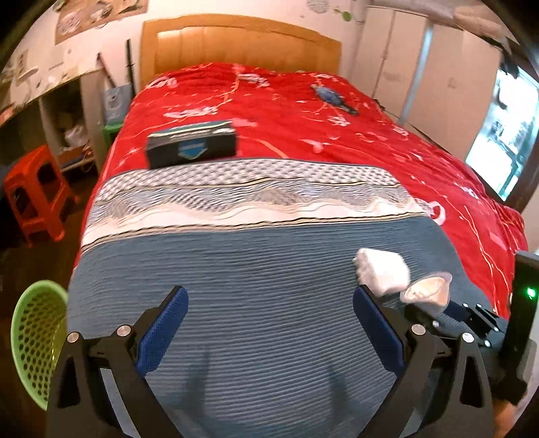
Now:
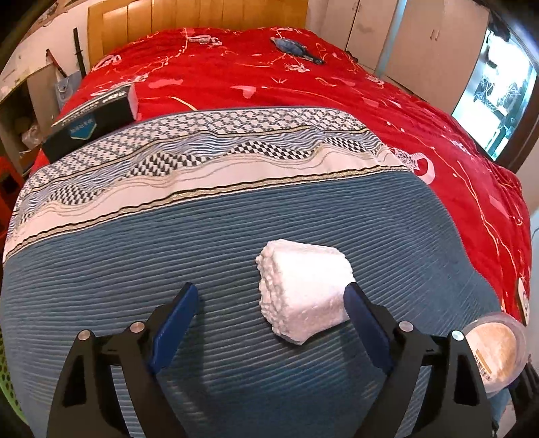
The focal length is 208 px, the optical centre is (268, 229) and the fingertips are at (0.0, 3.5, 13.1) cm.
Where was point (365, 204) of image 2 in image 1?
[401, 236]
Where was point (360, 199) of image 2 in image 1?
[398, 233]
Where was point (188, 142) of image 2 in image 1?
[294, 184]
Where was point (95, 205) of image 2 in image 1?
[230, 215]
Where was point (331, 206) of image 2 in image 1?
[384, 236]
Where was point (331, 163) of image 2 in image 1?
[380, 209]
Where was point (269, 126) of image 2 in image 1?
[339, 179]
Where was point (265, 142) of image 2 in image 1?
[340, 192]
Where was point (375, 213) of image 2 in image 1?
[407, 242]
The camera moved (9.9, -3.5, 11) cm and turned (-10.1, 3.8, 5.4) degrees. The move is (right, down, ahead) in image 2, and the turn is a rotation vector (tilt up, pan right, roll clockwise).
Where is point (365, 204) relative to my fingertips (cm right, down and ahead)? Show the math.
Same point in image 1: (401, 236)
Lens distortion: too large to triangulate
Depth by eye ≈ 19.6 cm
Right of the camera ≈ 9.9 cm
Down from the camera ≈ -2.5 cm
From the fingertips = (right, down, depth) − fingertips = (9.9, -2.5, 19.6) − (0.0, 3.5, 13.1) = (9.9, -6.0, 6.5) cm
Between the fingers? no
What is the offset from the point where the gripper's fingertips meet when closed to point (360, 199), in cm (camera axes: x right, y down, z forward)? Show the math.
Same point in image 1: (398, 233)
Lens distortion: too large to triangulate
Depth by eye ≈ 19.9 cm
Right of the camera ≈ 9.5 cm
Down from the camera ≈ -3.1 cm
From the fingertips = (right, down, depth) − fingertips = (9.5, -3.1, 19.9) − (0.0, 3.5, 13.1) = (9.5, -6.6, 6.8) cm
Between the fingers? no
